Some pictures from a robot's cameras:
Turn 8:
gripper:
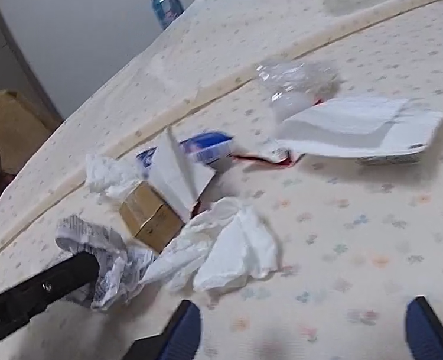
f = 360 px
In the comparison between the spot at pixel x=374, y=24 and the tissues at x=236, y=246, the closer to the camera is the tissues at x=236, y=246.
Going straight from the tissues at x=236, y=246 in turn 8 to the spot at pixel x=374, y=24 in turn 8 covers 37.8 cm.
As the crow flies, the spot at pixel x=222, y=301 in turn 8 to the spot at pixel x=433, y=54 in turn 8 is 31.4 cm.
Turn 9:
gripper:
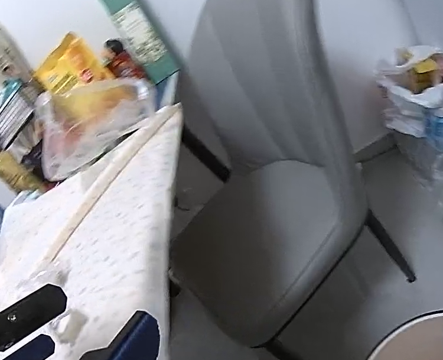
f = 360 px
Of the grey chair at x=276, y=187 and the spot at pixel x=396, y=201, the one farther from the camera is the spot at pixel x=396, y=201.
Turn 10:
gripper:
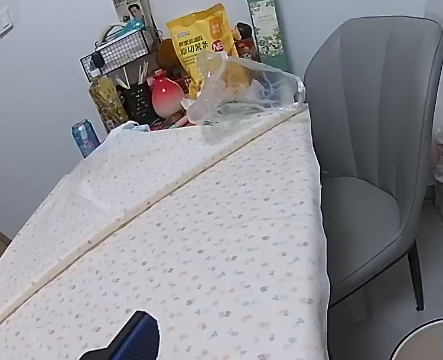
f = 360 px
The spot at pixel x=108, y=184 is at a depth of 81.6 cm.
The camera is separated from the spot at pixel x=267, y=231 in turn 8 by 21.2 cm.
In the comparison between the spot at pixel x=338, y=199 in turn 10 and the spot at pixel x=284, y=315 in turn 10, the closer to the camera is the spot at pixel x=284, y=315 in turn 10.
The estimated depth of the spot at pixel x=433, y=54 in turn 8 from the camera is 31.2 cm.
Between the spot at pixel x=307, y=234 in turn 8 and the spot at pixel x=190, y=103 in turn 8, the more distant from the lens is the spot at pixel x=190, y=103 in turn 8.
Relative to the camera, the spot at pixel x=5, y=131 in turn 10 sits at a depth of 153.5 cm.
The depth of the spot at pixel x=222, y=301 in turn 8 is 20.1 cm.
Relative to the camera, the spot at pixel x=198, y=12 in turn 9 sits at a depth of 103.6 cm.
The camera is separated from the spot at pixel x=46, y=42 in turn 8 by 159.5 cm.
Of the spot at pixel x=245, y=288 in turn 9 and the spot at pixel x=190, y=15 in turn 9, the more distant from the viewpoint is the spot at pixel x=190, y=15 in turn 9.
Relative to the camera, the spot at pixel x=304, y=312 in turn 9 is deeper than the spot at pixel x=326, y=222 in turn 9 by 39.8 cm.
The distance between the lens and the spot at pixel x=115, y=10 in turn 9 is 95.9 cm.
